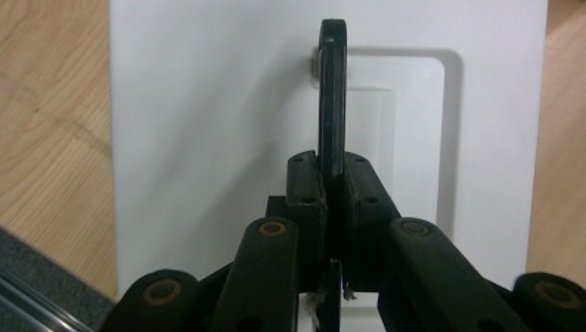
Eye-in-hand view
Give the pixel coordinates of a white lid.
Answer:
(204, 139)
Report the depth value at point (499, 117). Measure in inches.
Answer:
7.1 inches
